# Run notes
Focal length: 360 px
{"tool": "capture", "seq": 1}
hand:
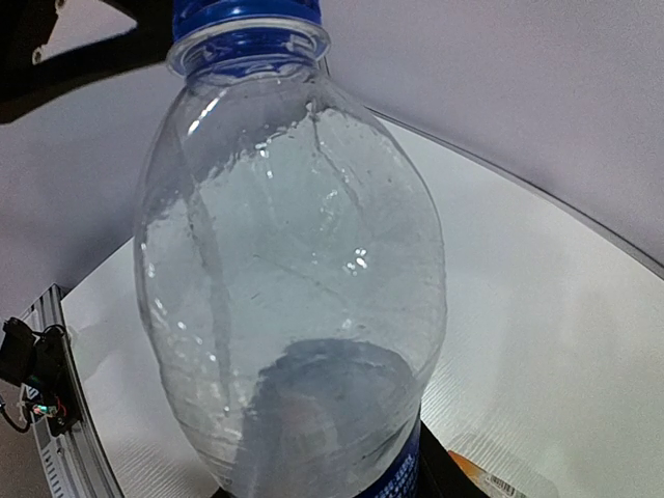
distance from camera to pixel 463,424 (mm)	314
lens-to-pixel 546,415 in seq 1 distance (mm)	293
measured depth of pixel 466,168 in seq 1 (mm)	527
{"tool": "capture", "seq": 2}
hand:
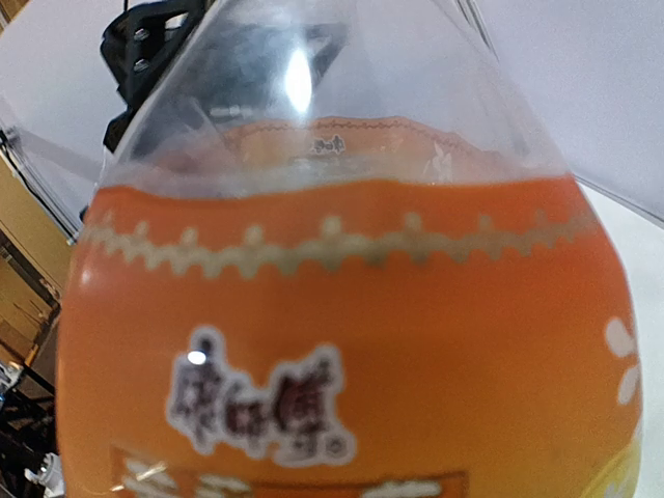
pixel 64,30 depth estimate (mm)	489
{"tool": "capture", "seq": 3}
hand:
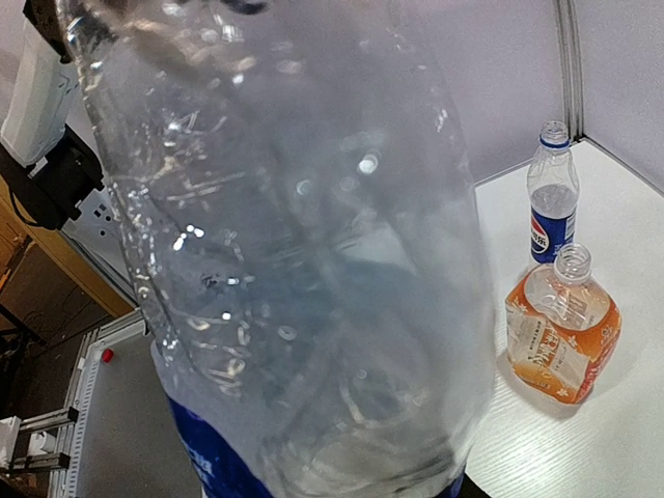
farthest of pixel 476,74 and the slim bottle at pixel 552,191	pixel 476,74
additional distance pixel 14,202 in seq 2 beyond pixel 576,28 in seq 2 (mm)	807
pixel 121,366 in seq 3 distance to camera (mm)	660
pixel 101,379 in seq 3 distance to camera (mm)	660
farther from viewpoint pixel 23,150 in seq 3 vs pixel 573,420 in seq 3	pixel 573,420 in seq 3
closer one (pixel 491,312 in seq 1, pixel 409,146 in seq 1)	pixel 491,312 in seq 1
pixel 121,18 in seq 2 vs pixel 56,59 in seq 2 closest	pixel 121,18 in seq 2
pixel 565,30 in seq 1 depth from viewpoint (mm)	312
